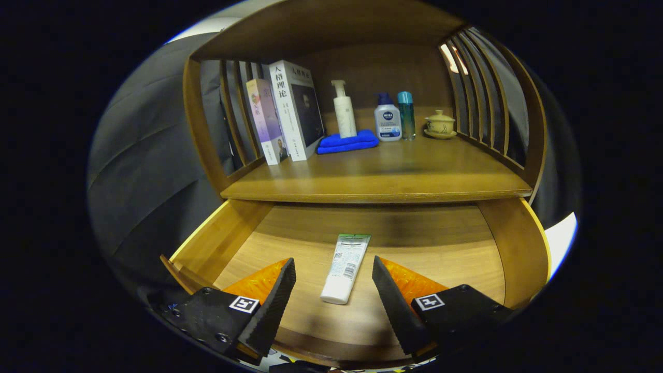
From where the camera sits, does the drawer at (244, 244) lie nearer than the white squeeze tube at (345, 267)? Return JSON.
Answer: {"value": false}
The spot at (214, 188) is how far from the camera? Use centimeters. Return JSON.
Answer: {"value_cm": 26.9}
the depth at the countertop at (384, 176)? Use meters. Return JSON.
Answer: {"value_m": 0.221}
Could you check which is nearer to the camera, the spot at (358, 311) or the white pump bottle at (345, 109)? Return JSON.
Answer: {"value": "spot at (358, 311)"}
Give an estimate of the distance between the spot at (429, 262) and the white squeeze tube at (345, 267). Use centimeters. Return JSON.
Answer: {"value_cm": 13.0}
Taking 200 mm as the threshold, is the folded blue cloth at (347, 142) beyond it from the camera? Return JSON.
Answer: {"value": true}
